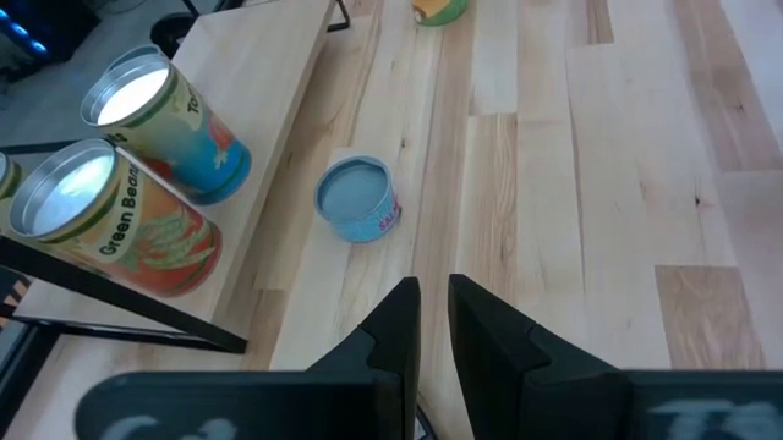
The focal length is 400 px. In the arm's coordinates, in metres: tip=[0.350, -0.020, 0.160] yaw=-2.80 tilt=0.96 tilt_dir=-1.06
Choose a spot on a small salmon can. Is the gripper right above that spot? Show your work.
Small salmon can: at (357, 205)
Going straight down, the gripper lands at: (477, 402)
Gap right in the image ≈ -0.078 m
Gap up in the image ≈ 0.145 m
Image right, in the arm's axes = (cos(yaw), sin(yaw)) = (cos(-2.80), sin(-2.80)) = (-0.942, -0.335)
Image up, in the arm's axes = (-sin(yaw), cos(yaw)) = (0.335, -0.942)
Move = gap right × image right + gap up × image up = -0.078 × (-0.942, -0.335) + 0.145 × (0.335, -0.942) = (0.122, -0.110) m
Target = tip + move = (0.350, -0.020) + (0.122, -0.110) = (0.472, -0.130) m
Length of the move = √(0.122² + (-0.110)²) = 0.164 m
Lined up (within 0.02 m)? 0.164 ≥ 0.02, so no
